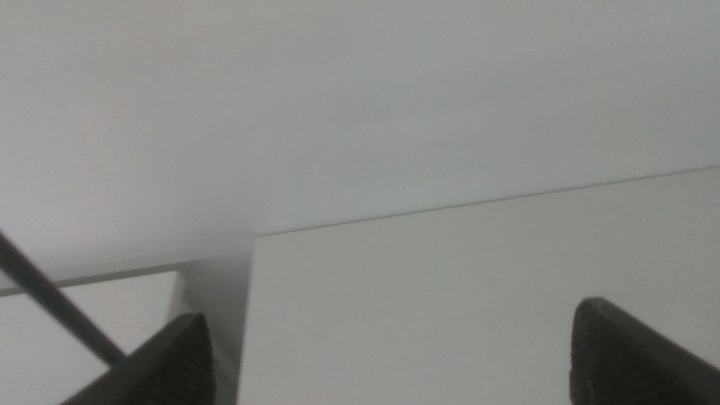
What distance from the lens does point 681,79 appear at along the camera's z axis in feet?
1.986

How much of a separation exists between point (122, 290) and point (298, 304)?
242 mm

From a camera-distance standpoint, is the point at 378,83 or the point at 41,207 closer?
the point at 378,83

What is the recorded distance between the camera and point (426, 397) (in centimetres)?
60.9

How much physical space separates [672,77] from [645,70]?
0.034 m

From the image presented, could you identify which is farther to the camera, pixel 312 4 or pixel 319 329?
pixel 319 329

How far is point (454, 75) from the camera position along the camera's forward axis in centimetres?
59.3

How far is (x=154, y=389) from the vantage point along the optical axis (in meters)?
0.094

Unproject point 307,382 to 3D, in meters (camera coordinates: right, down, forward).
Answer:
(-0.057, 0.195, 0.649)

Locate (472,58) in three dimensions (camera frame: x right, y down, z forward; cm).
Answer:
(11.0, -14.1, 57.7)

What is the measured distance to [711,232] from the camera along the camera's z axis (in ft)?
2.153

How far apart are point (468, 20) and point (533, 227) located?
0.925 feet

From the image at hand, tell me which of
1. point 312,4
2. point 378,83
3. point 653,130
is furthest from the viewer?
point 653,130

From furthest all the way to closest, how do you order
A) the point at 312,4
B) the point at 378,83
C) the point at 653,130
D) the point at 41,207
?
the point at 41,207
the point at 653,130
the point at 378,83
the point at 312,4

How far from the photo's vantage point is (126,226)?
2.485 ft

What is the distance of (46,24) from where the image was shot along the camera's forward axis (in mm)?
537

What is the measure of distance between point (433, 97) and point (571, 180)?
22.6 cm

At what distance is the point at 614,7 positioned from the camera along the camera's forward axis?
54.1 centimetres

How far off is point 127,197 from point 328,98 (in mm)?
283

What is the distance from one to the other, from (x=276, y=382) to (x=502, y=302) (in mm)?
265

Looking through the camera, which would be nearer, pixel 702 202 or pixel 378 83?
pixel 378 83

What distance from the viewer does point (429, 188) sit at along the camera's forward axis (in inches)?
28.42

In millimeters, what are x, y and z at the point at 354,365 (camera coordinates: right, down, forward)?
(-6, 177, 650)
